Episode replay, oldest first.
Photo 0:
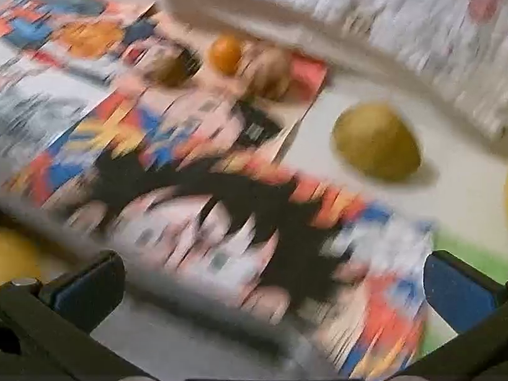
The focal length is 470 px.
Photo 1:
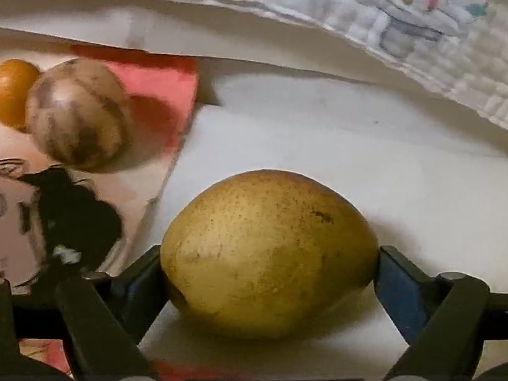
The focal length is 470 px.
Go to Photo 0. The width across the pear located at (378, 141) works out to 7.4 centimeters.
